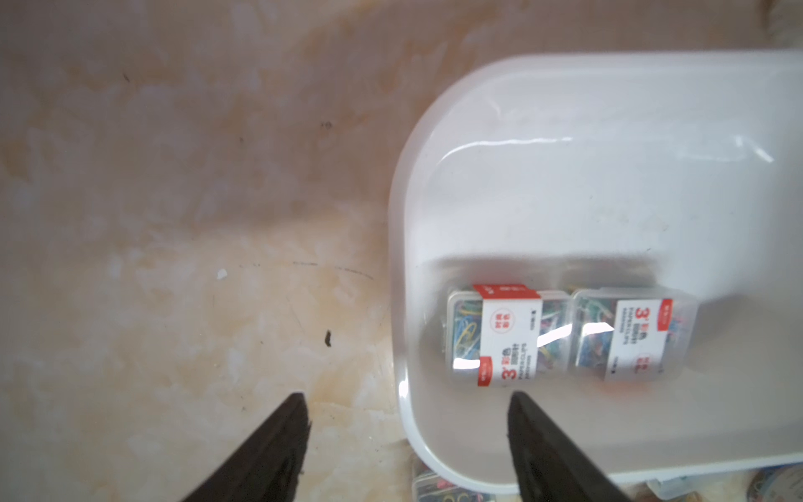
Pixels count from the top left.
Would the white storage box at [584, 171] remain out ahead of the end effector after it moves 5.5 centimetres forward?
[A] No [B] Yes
B

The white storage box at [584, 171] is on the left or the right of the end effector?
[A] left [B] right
B

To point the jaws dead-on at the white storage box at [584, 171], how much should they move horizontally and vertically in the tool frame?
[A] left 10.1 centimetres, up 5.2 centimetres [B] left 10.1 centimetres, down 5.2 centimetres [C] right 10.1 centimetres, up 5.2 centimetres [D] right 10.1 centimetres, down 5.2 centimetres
C

